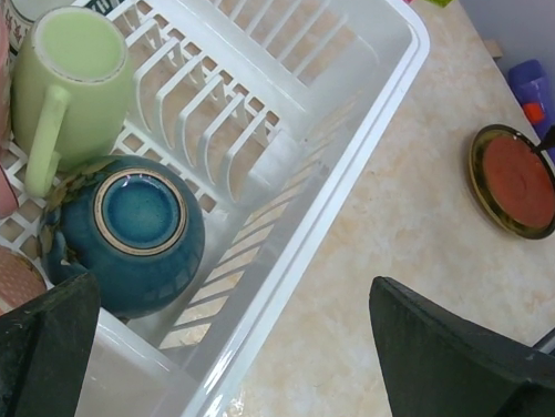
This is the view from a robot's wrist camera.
<question>As a diptych made by cutting this image in two, which panel omits the blue bowl at 123,230, right or left? Return JSON.</question>
<answer>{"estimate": "right"}</answer>
<question>To approach the light green mug from its side facing toward the gripper, should you come in from the right or left, in the camera's view? Return JSON.</question>
<answer>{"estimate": "right"}</answer>
<question>To remove the blue bowl at 123,230 from the shot by discarding one half, left or right, which half goes? Return JSON.</question>
<answer>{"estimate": "left"}</answer>
<question>Between the light green mug and the image centre, which has the larger pixel x-coordinate, the centre or the object? Return JSON.</question>
<answer>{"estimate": "the centre"}</answer>
